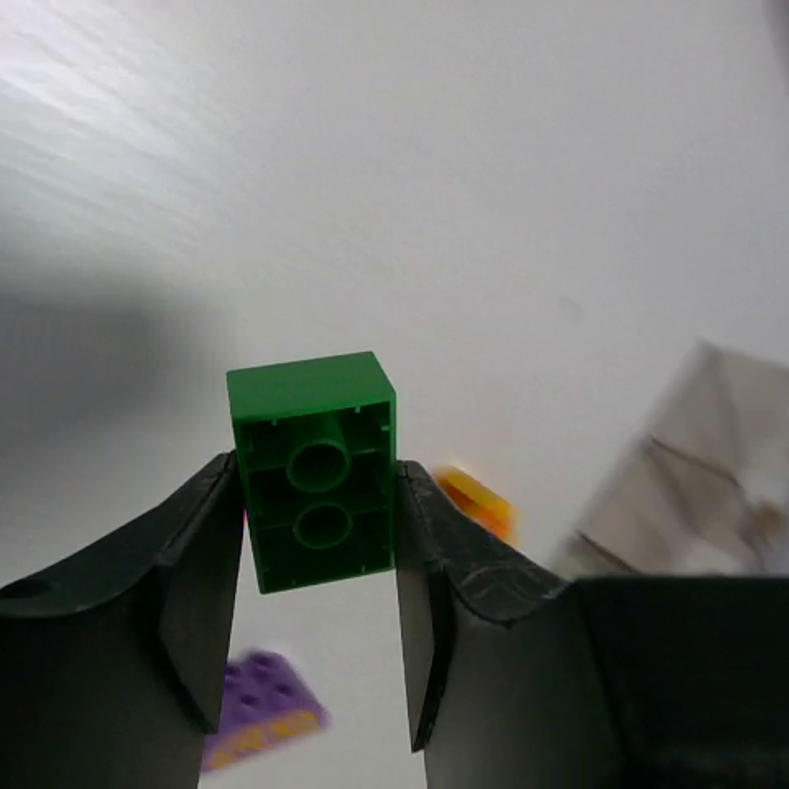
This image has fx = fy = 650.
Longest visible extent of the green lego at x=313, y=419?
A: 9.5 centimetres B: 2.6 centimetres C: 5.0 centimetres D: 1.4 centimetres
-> C
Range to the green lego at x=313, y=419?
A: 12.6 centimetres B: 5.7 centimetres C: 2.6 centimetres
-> A
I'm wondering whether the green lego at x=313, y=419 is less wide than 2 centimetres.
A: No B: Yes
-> A
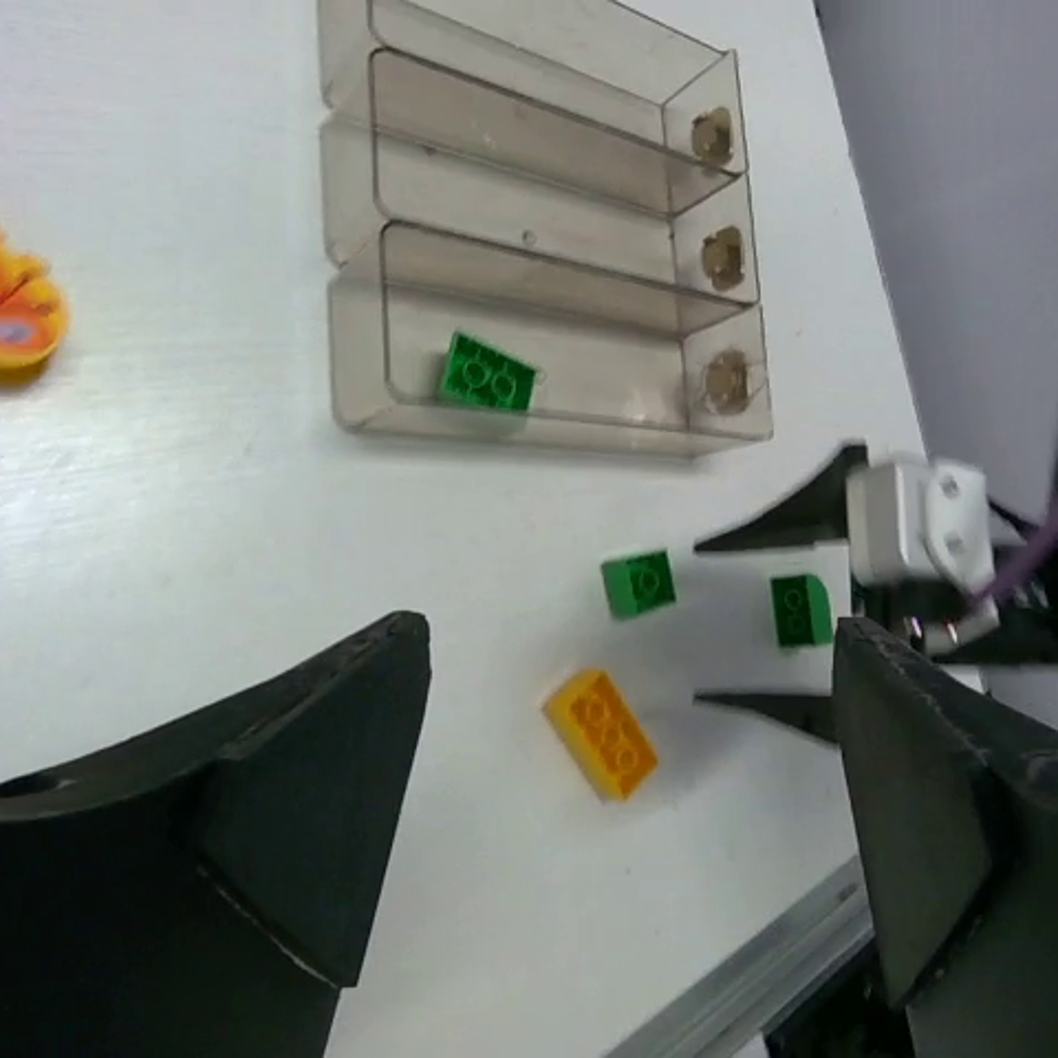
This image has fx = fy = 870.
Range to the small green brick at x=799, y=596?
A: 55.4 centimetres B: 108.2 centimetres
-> A
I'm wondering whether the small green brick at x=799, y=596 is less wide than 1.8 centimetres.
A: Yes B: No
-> B
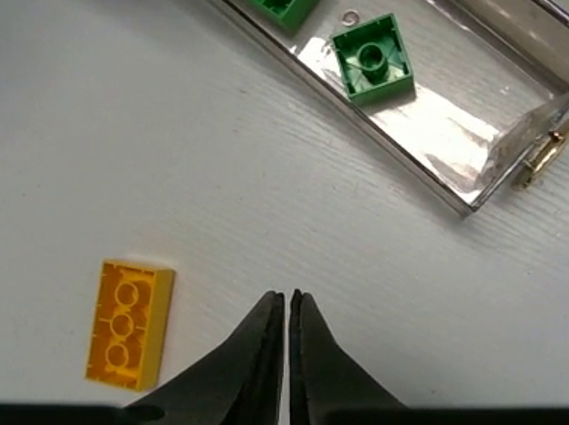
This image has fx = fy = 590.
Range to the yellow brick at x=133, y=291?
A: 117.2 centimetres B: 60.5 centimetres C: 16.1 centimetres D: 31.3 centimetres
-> D
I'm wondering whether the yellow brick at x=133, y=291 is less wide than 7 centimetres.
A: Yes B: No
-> A
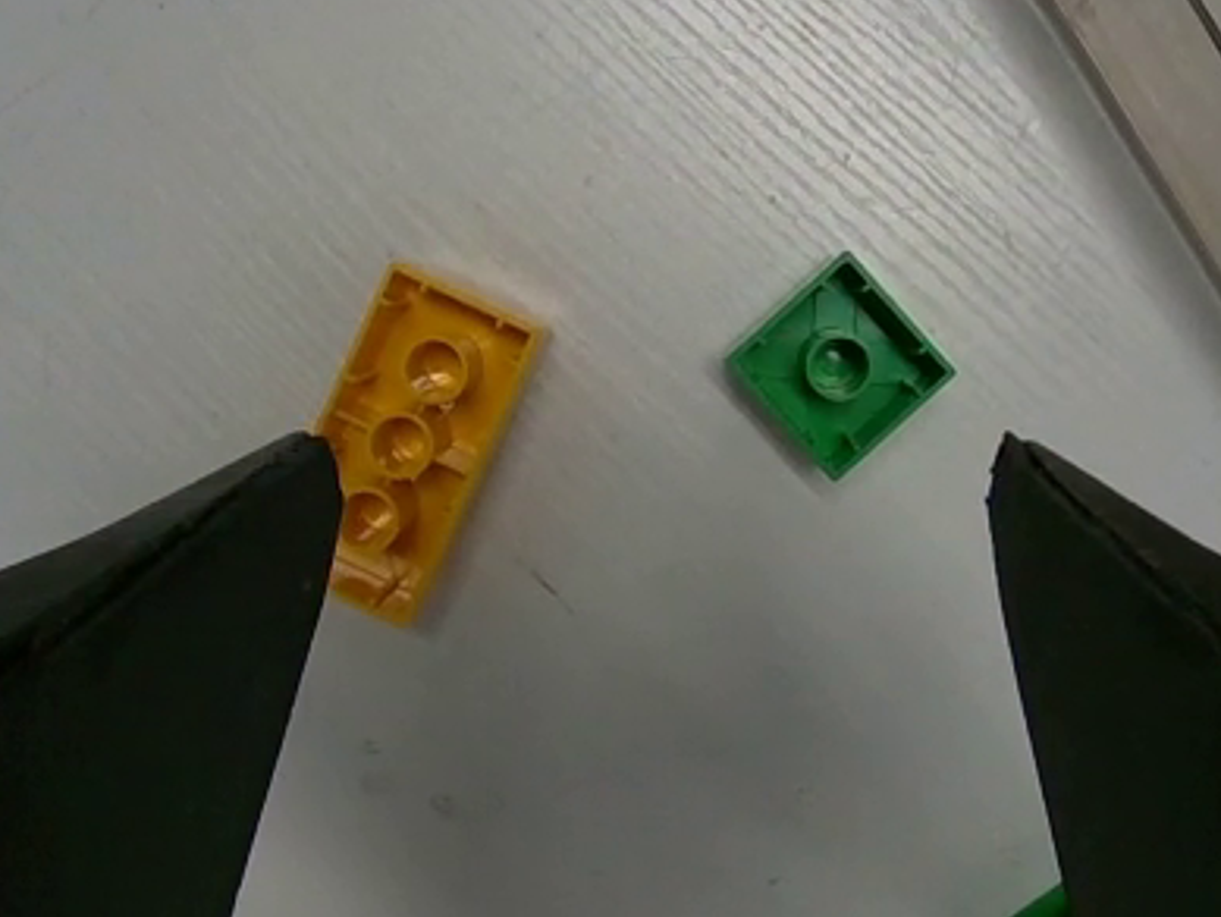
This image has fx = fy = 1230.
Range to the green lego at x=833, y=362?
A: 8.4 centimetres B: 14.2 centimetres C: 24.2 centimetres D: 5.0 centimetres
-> C
